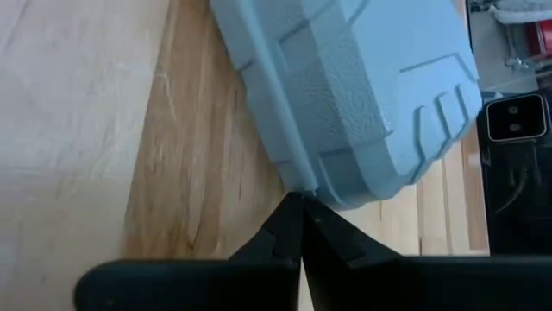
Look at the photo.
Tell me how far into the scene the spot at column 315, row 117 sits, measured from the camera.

0.10 metres.

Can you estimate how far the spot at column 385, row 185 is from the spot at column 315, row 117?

0.03 metres.

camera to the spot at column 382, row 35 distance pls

0.09 metres.

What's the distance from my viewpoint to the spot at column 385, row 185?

0.09 metres.

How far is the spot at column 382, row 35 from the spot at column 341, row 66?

0.02 metres.

